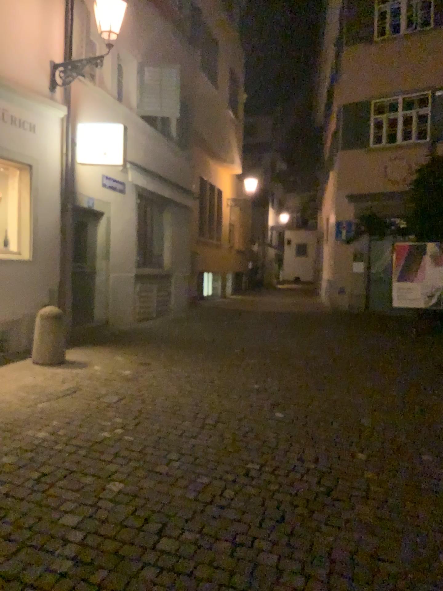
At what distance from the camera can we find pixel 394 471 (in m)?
3.68

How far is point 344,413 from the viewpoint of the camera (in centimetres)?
490

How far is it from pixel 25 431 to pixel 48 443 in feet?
1.01

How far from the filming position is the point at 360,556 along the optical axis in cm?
259

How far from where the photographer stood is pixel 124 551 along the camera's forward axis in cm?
246

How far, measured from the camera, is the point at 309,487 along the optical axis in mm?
3293

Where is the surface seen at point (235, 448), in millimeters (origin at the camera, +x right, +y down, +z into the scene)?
(113, 1218, 3834)

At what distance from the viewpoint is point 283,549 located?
2.58 metres

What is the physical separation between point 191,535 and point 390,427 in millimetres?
2612

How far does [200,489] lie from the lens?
3.13 m

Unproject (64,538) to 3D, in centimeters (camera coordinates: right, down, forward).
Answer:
(-79, 126, 254)

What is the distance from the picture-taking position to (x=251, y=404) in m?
4.96

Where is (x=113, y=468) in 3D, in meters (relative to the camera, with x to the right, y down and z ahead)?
(-0.71, 1.19, 3.32)

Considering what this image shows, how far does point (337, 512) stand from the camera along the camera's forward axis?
300 centimetres
